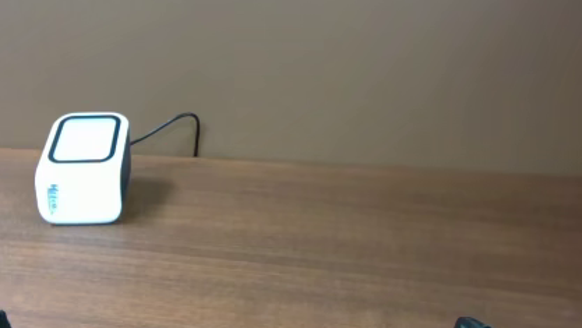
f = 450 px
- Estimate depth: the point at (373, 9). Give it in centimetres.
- ~55.6 centimetres
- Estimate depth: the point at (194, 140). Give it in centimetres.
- ~63.0 centimetres
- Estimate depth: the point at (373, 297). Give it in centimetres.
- ~39.1 centimetres
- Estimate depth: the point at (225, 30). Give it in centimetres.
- ~56.5 centimetres
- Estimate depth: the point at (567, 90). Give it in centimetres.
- ~59.7 centimetres
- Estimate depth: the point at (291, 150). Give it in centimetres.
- ~63.6 centimetres
